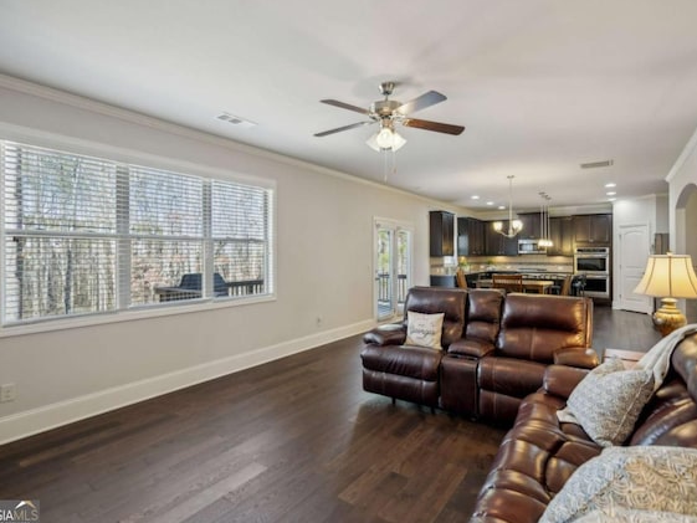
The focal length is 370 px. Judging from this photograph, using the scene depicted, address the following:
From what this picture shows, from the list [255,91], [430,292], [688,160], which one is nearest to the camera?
[255,91]

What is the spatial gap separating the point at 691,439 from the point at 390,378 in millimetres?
2344

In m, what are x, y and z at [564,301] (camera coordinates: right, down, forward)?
(1.86, 0.34, 3.17)

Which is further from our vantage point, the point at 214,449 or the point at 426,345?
the point at 426,345

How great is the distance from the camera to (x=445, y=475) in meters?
2.36

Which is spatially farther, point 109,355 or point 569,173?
point 569,173

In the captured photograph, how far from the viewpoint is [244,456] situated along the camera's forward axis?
2651mm

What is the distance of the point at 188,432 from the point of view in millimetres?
3008

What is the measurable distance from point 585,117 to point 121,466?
16.1 feet

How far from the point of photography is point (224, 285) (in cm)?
453

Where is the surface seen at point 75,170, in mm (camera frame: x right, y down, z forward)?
(-2352, -782, 3286)

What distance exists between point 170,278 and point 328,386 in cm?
203

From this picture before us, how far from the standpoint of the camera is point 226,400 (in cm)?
365

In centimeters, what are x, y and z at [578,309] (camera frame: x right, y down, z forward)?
(192, 40, 307)

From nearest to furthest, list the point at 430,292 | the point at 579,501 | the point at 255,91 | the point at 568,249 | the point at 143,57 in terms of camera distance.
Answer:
the point at 579,501
the point at 143,57
the point at 255,91
the point at 430,292
the point at 568,249

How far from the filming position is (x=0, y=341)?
290 centimetres

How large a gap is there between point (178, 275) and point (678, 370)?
13.6 feet

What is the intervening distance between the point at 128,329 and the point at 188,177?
5.52ft

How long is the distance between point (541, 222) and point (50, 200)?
34.7 ft

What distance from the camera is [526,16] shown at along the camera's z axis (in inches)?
82.9

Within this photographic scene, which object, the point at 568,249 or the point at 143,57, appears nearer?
the point at 143,57

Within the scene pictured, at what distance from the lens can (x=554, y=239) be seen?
33.1 ft

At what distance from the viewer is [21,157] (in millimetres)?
3024
